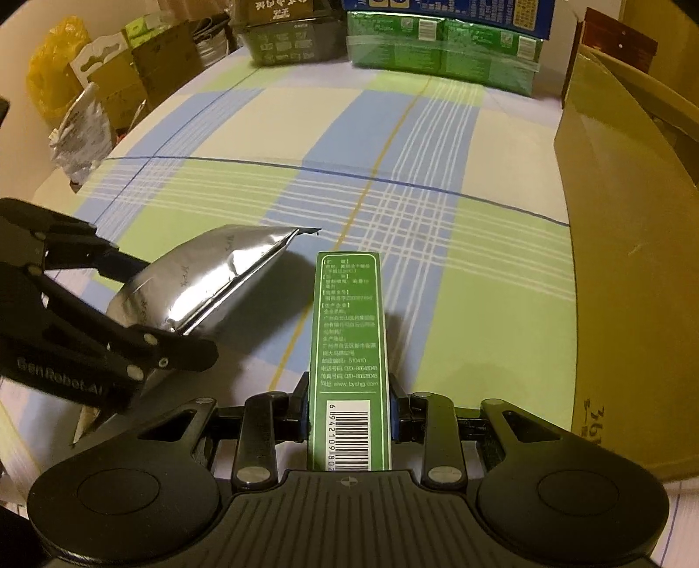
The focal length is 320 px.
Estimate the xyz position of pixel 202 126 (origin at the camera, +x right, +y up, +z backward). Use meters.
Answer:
(-0.189, 0.229, -0.350)

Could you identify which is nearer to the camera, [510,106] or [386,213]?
[386,213]

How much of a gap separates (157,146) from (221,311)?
33.1 centimetres

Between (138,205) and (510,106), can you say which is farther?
(510,106)

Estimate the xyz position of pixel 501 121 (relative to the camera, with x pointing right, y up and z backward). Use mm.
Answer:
(173, 206, -301)

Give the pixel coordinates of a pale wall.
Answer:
[26, 26]

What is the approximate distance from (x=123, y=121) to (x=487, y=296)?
129.1cm

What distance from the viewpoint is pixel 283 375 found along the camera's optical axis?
0.183m

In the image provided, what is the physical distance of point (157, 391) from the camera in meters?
0.182

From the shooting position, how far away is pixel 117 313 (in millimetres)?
156

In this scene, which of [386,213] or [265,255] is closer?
[265,255]

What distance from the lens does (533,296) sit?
0.195m

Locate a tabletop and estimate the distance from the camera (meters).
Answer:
(244,130), 0.326 meters

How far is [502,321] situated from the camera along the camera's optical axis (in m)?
0.189

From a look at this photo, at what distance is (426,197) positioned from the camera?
0.247 metres

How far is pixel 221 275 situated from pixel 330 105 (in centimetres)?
28.2

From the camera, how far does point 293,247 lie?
0.762ft

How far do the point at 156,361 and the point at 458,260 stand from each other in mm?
191

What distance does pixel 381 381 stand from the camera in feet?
0.361
